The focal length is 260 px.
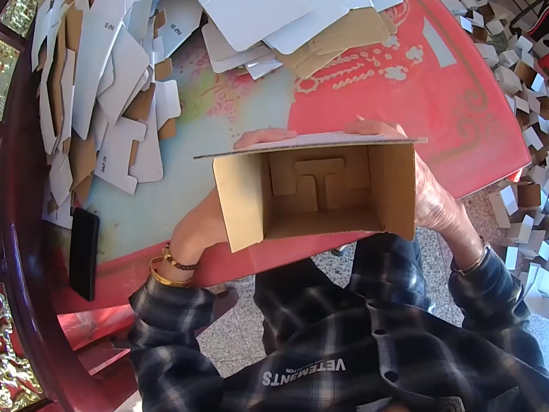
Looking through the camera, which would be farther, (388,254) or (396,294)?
(388,254)

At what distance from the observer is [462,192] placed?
27.4 cm

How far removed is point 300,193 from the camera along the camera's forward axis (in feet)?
0.974

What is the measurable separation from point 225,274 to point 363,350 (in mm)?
221

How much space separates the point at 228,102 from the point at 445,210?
312mm

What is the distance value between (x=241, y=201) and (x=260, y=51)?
22.7 centimetres

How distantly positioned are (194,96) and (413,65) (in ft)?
1.080

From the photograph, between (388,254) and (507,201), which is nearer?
(388,254)

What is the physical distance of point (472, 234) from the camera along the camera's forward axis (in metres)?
0.244

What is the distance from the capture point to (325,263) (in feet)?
3.670

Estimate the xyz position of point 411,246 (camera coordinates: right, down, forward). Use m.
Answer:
(0.335, 0.103, 0.574)

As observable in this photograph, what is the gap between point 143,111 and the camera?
0.321 metres

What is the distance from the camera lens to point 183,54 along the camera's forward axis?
0.369m

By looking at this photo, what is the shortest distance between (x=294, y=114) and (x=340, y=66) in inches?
3.84

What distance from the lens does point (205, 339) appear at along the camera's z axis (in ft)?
3.889

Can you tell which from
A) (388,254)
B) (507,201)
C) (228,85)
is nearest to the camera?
(228,85)

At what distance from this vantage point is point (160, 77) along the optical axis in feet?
1.030

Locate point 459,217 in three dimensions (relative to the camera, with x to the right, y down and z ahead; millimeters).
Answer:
(210, 14, 244)

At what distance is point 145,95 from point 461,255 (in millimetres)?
466

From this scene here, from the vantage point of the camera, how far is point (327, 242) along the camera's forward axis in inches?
11.89

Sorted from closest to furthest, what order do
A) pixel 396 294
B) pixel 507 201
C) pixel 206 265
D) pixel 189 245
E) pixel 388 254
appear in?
pixel 189 245
pixel 206 265
pixel 396 294
pixel 388 254
pixel 507 201

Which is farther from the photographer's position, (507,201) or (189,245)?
(507,201)

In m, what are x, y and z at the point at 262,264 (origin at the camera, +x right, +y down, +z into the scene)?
(-0.015, 0.073, 0.319)
